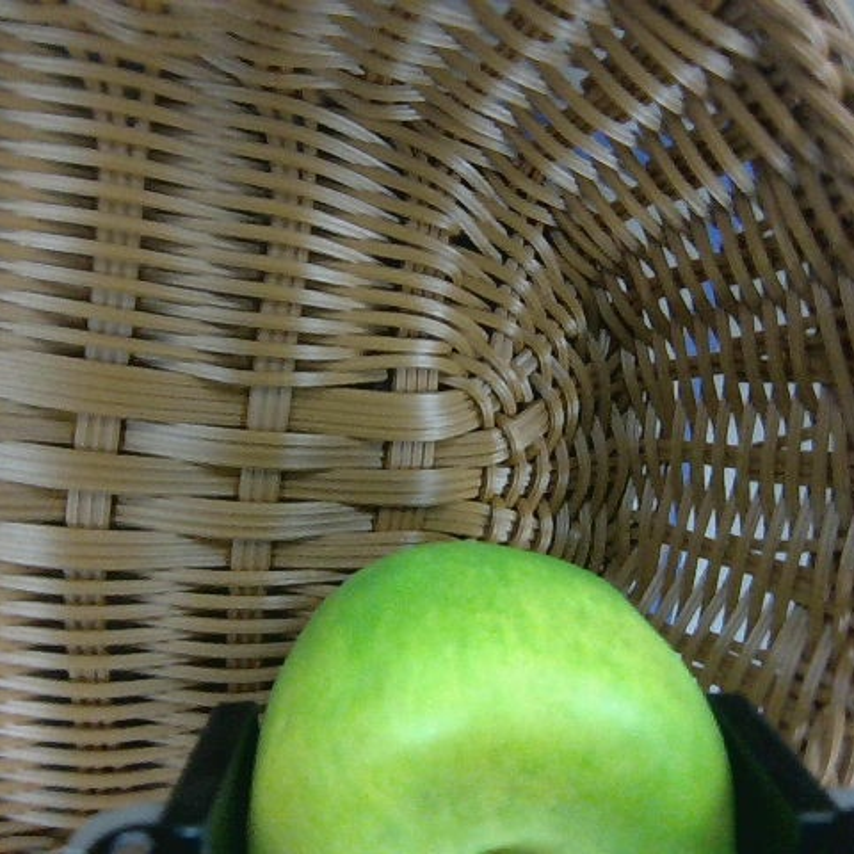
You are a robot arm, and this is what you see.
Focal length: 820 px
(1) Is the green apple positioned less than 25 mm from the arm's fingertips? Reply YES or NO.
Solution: NO
